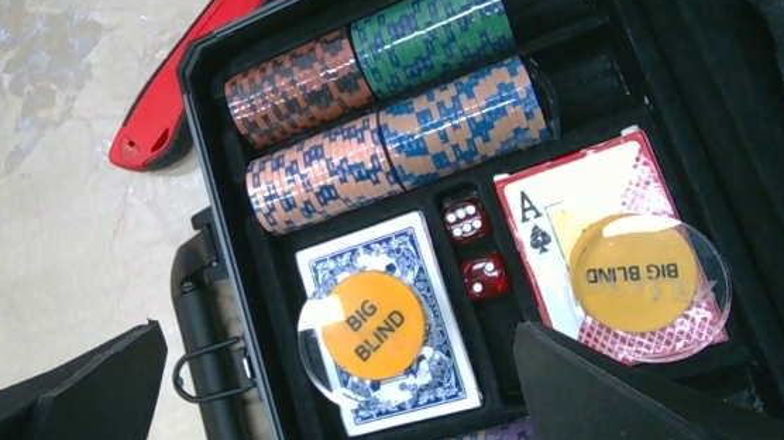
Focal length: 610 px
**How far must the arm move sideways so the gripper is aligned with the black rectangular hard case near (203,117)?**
left: 2.6 inches

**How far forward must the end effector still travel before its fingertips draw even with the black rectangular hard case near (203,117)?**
about 6.3 inches

